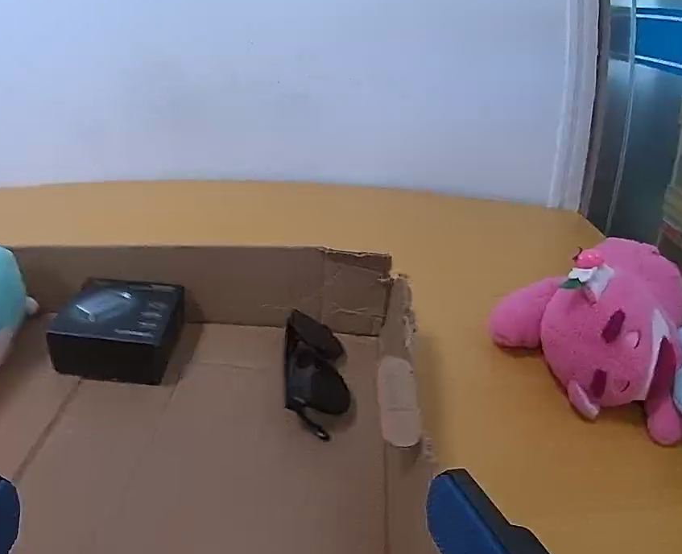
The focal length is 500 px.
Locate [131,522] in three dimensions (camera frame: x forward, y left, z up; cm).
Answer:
(25.7, 12.4, -15.2)

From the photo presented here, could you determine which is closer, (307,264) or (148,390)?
(148,390)

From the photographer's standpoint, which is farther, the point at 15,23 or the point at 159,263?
the point at 15,23

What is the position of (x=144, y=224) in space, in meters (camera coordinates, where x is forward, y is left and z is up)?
(0.702, 0.292, 0.084)

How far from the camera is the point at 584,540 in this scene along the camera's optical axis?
28.2 cm

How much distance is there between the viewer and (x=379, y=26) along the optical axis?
804 millimetres

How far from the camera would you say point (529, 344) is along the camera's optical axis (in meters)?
0.47

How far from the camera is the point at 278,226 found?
711mm

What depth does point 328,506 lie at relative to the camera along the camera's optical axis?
291 millimetres

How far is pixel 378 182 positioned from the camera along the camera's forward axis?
3.082ft

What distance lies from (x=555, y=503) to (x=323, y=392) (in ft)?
0.65

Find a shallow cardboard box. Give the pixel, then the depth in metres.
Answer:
(188, 497), 0.283 metres

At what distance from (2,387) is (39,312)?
0.13 metres

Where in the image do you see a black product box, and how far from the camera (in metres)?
(117,328), 0.369 metres

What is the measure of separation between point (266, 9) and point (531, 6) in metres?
0.49

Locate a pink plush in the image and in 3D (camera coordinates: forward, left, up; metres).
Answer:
(599, 328), at (0.374, -0.220, -0.035)

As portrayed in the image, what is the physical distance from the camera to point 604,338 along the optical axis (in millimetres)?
371

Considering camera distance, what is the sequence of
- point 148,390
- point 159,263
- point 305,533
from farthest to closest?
1. point 159,263
2. point 148,390
3. point 305,533

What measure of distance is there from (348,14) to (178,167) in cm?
43.7

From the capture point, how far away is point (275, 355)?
428 millimetres
